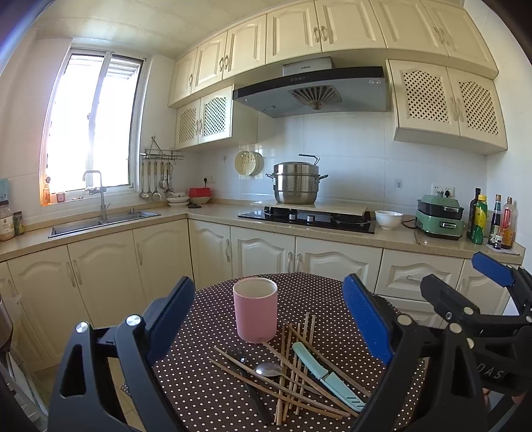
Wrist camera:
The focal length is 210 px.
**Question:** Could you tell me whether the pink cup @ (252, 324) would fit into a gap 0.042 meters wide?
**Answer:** No

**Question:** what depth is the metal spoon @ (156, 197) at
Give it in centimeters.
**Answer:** 167.1 centimeters

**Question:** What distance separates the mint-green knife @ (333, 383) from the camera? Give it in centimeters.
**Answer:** 23.2 centimeters

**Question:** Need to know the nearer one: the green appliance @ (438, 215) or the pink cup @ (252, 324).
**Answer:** The pink cup

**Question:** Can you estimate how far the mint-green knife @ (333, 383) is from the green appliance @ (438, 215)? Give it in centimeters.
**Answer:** 87.8 centimeters

